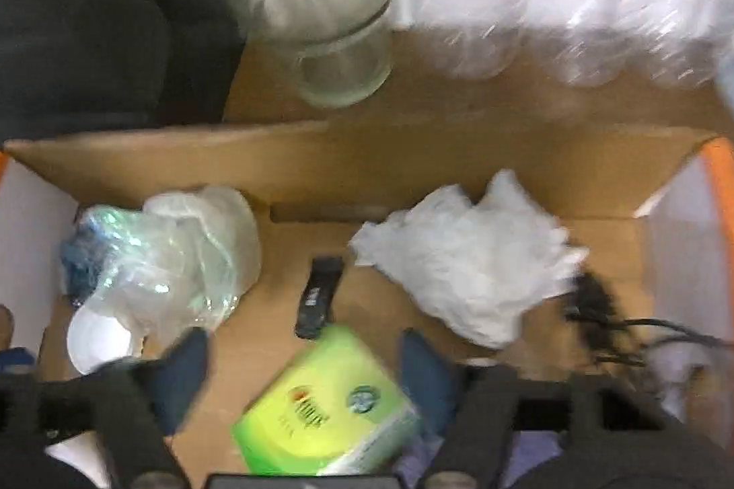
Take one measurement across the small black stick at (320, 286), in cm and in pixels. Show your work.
True size ≈ 4.0 cm
Edges: (308, 340), (328, 255)
Apparent size = √((328 - 308)² + (340 - 255)²) = 87 px
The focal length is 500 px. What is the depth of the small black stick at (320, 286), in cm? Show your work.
Depth = focal length · true size / apparent size = 500 · 4.0 / 87 = 23.0 cm
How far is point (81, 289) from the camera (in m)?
0.250
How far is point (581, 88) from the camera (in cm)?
24.0
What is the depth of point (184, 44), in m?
0.246
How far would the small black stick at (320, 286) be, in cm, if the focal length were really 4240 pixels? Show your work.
Depth = focal length · true size / apparent size = 4240 · 4.0 / 87 = 194.9 cm
